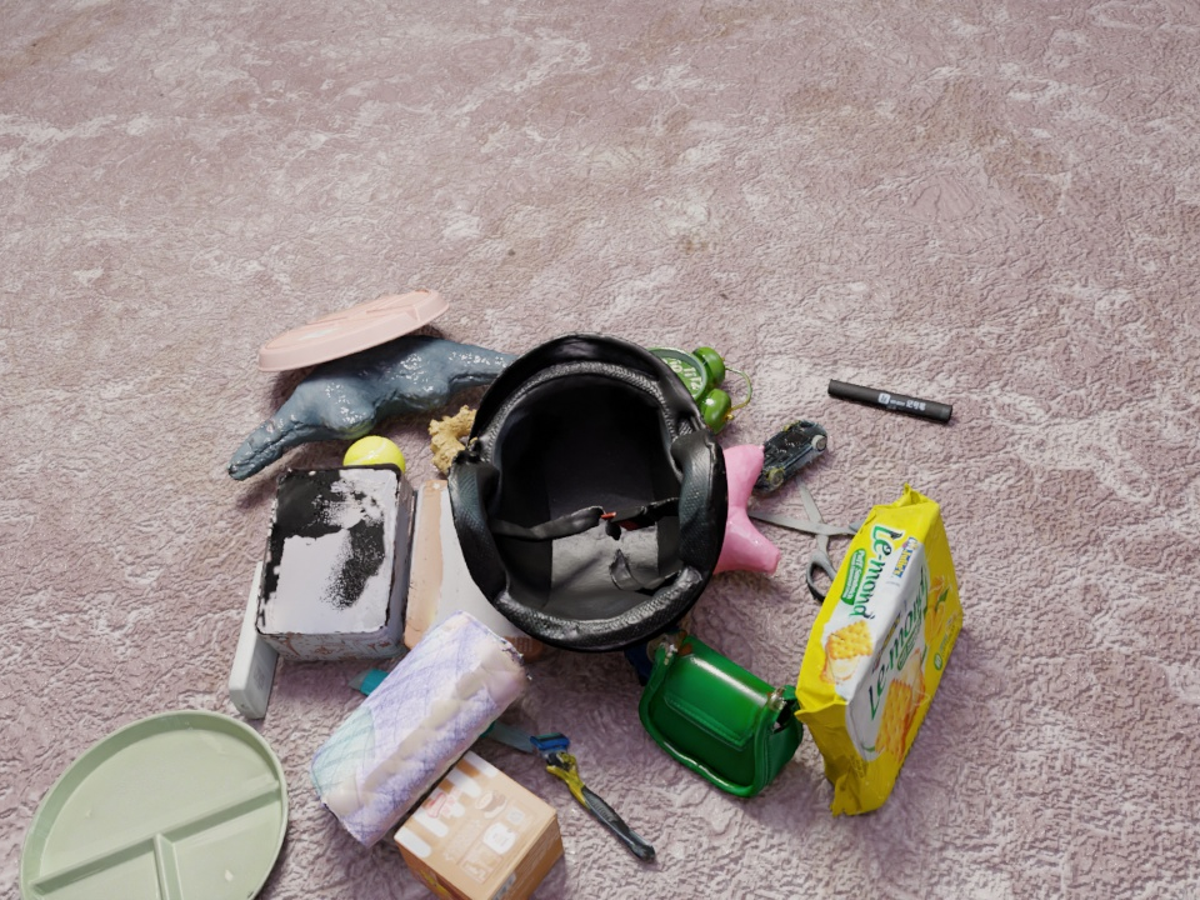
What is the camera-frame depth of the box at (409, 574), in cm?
109.1
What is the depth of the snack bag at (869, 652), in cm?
95.9
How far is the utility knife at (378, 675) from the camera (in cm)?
104.1
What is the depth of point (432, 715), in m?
0.921
